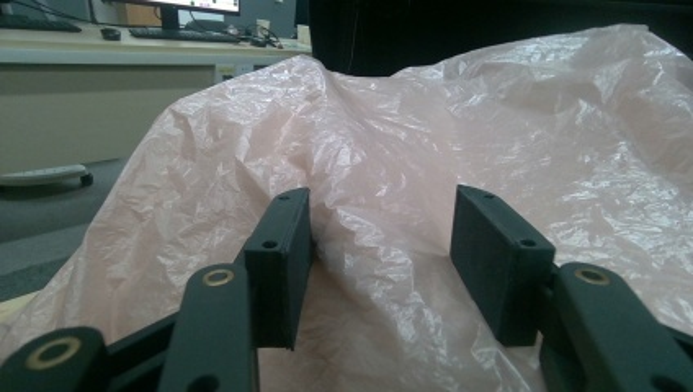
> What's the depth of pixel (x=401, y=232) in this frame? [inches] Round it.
Depth: 5 in.
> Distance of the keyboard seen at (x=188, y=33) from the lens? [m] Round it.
1.57 m, roughly.
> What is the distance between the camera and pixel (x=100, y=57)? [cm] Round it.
117 cm from the camera.
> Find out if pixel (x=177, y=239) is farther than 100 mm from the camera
Yep.
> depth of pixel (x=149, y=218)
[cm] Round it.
It's roughly 16 cm from the lens.
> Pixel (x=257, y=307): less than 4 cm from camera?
Nope.
